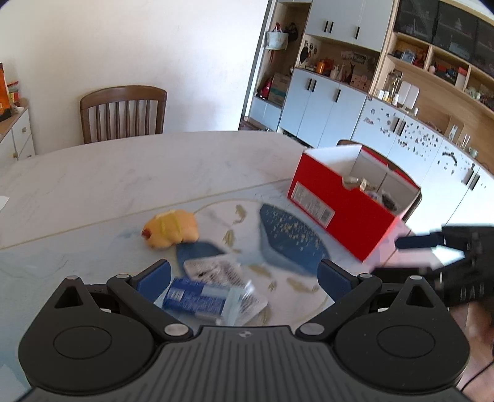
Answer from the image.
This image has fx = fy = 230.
Prompt: Which direction on screen, down or up, brings the blue-and-white packet at (194,298) to the red shoebox at (339,210)?
Response: up

Prompt: With the gripper fingers opening to 7.2 cm, is the yellow plush toy at (171,228) narrow enough to fit between them?
Response: Yes

Prompt: Using the red shoebox at (339,210) as the anchor, say whether the blue-and-white packet at (194,298) is right or left of it in the image.
Response: left

Prompt: When the red shoebox at (339,210) is moved over to the blue-and-white packet at (194,298), does it end up farther from the camera or closer to it?
Response: closer

Prompt: Moving the yellow plush toy at (171,228) horizontally to reach the red shoebox at (339,210): right or left?
Response: right

